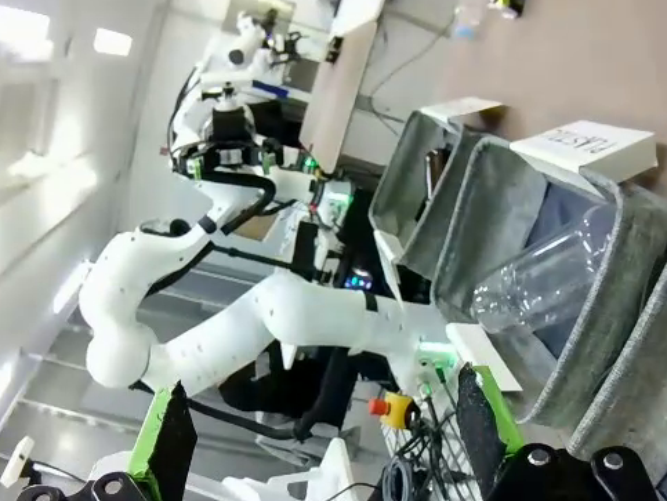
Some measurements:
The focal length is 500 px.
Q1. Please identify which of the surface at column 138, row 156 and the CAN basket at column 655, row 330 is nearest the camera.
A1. CAN basket at column 655, row 330

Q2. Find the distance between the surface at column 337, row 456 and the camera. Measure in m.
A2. 1.15

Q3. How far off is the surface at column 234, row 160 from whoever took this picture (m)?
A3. 0.78

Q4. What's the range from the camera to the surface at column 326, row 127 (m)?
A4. 2.31

